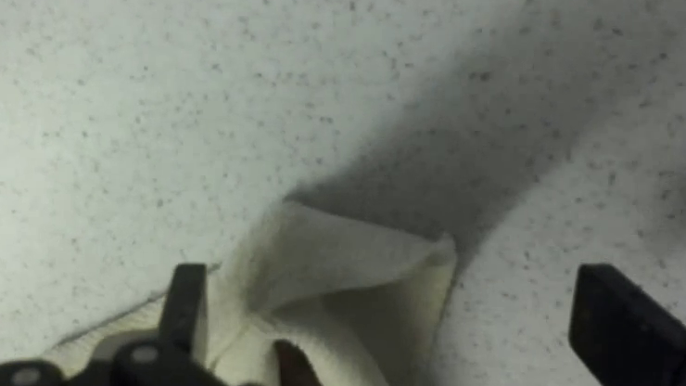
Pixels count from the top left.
As the crow flies, the surface at (304,87) to the surface at (96,192) is 7.4 centimeters.
The surface at (85,200) lies at roughly 20.6 centimeters from the camera.
The direct distance between the surface at (474,140) and the surface at (665,168) works out to 4.7 centimeters.
As the crow flies, the surface at (479,248) to the surface at (151,136) is 10.0 centimeters.
The surface at (304,87) is at a depth of 18.6 centimeters.
